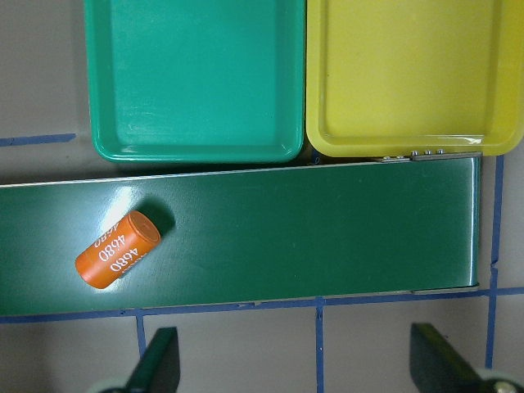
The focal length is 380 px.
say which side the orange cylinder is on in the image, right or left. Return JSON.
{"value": "left"}

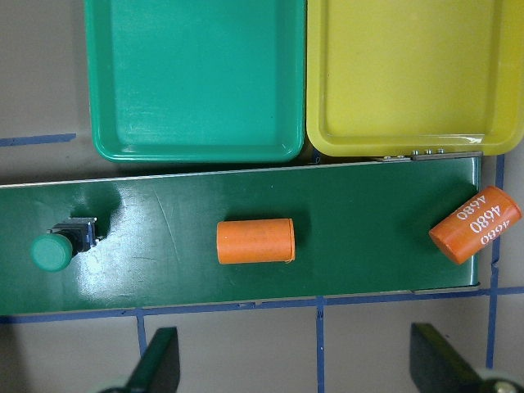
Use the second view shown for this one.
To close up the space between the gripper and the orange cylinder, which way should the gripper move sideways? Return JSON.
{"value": "right"}

